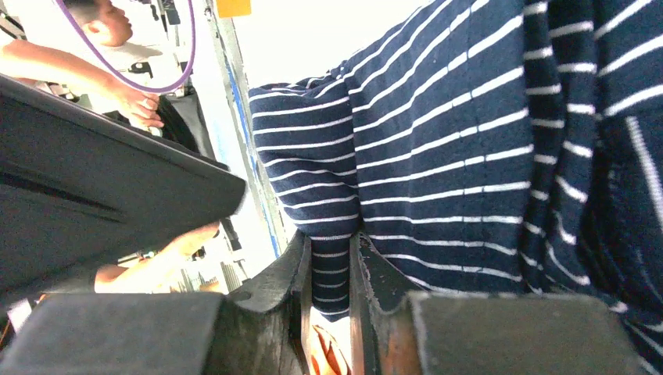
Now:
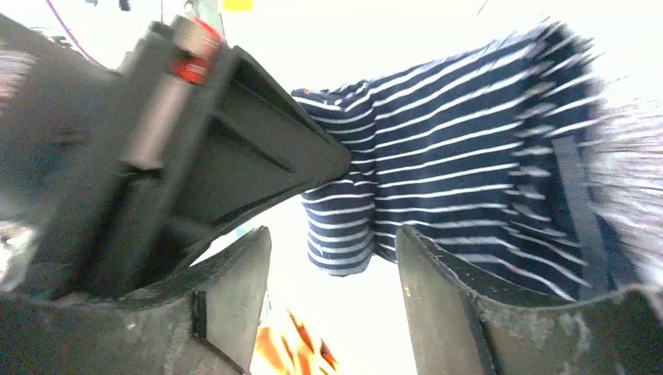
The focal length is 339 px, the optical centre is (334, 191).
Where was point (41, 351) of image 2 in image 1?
on the gripper
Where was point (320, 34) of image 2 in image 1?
[302, 38]
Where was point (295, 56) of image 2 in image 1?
[286, 64]
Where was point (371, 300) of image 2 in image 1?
hidden
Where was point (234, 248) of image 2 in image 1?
on the gripper
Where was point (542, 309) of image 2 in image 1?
on the gripper
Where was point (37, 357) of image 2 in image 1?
on the gripper
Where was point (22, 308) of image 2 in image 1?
on the gripper
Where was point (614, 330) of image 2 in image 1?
on the gripper
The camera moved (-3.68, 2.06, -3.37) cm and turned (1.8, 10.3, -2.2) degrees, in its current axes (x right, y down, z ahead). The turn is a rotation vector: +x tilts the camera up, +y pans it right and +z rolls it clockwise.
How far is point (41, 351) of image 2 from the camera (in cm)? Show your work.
Match in image 1: it moves with the camera, so can't triangulate
Depth ≈ 3.8 cm
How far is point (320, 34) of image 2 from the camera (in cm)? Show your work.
Match in image 1: (302, 38)
Lens distortion: small
With the camera's turn undone = (302, 38) rotated by (-1.8, -10.3, 2.2) degrees = (246, 44)
Disparity in x = 246 - 320 = -74 px
Pixels from centre = 246 - 334 = -88 px
Depth = (focal length * move right - pixels from centre * move ahead) / disparity = (339 * (-3.68) - (-88) * (-3.37)) / (-74) = (-1247.52 - 296.56) / (-74) = -1544.08 / (-74) = 20.9 cm
